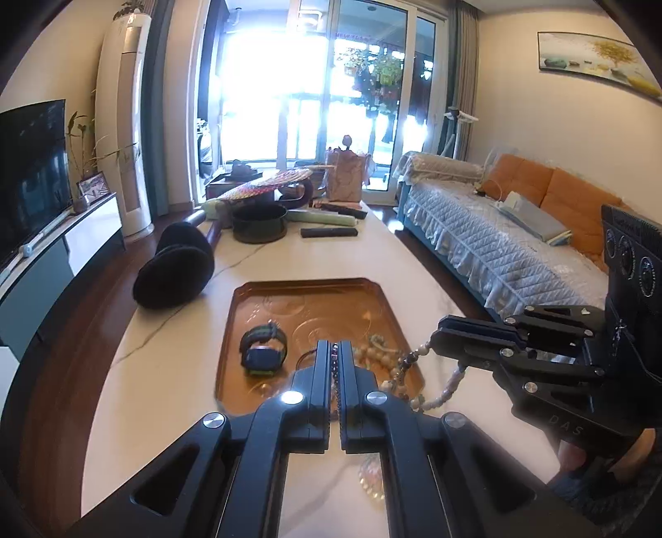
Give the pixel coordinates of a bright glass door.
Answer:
(315, 95)

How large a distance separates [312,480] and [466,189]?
1.795m

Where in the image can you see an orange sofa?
(550, 195)

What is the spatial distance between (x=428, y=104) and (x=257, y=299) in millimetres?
2580

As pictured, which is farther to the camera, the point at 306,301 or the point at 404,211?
the point at 404,211

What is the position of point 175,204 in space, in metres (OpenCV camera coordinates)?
(-1.380, -0.673, 1.861)

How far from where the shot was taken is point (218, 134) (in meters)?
2.687

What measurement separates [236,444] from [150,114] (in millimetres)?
2258

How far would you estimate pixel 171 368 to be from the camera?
0.924ft

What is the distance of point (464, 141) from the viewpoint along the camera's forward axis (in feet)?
6.181

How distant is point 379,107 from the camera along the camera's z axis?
196.6cm

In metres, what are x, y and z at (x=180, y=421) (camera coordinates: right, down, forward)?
(-0.176, 0.163, 0.224)

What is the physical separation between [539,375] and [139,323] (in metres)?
0.495

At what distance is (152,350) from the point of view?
298 mm

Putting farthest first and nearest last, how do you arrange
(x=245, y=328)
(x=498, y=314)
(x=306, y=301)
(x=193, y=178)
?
(x=193, y=178) → (x=498, y=314) → (x=306, y=301) → (x=245, y=328)

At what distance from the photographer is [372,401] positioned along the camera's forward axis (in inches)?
3.02

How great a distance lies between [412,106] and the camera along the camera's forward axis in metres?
2.014

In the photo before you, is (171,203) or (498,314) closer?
(498,314)

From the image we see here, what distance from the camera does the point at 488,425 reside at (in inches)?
9.64
